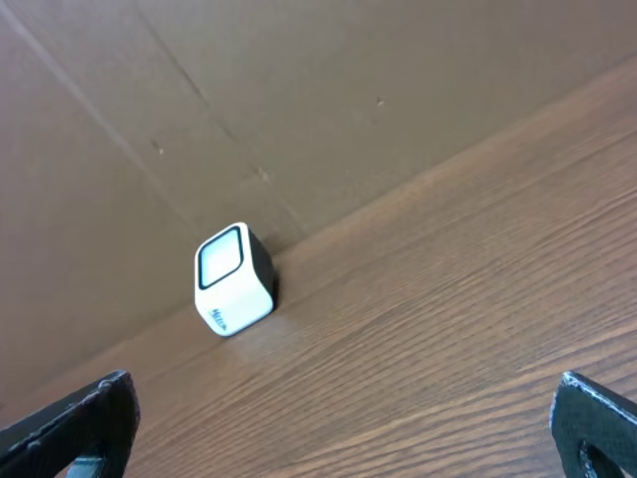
how far away is the cardboard wall seen at 187,108 from the surface at 175,181
[inches]
4.4
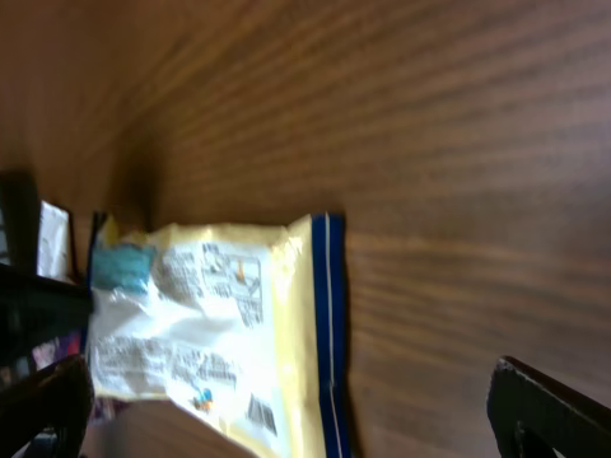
how far away is the surface at 402,420 from the barcode seen at 260,414
[inches]
2.8
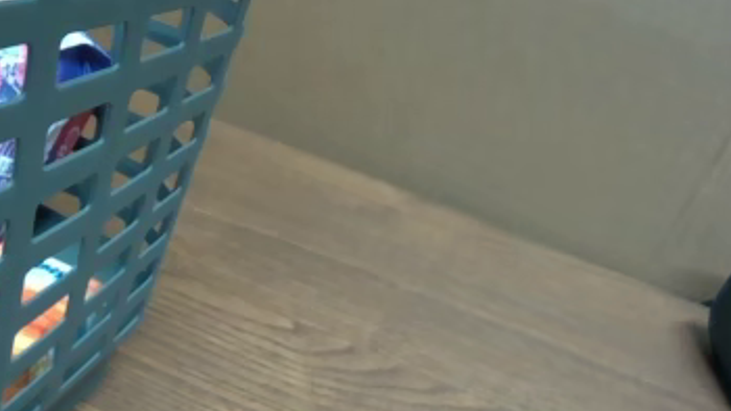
how far away is the surface at 189,53 from the surface at 575,86
[inches]
17.1
